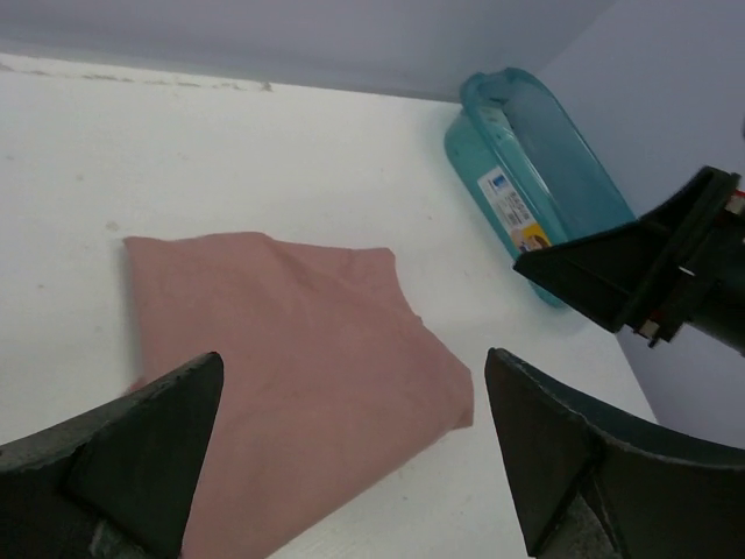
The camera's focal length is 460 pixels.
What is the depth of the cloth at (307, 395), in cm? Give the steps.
True span ≈ 22.9 cm
Opposite edges: (289, 243), (323, 516)
Span in the image = √((323 - 289)² + (516 - 243)²) = 275 px
Depth = focal length · true span / span in the image = 460 · 22.9 / 275 = 38.3 cm
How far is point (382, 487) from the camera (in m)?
0.387
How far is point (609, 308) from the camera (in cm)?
26.3
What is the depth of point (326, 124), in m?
0.525
